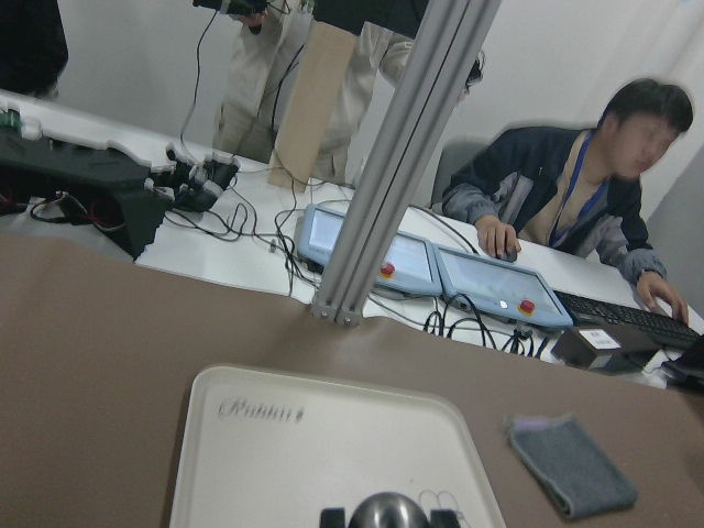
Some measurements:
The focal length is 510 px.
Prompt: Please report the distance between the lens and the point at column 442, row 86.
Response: approximately 21.0 in

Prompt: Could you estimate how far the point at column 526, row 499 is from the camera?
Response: approximately 21.6 in

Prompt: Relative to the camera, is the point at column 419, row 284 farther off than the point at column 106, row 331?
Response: yes

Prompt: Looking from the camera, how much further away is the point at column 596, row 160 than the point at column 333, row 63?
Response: approximately 13.3 in

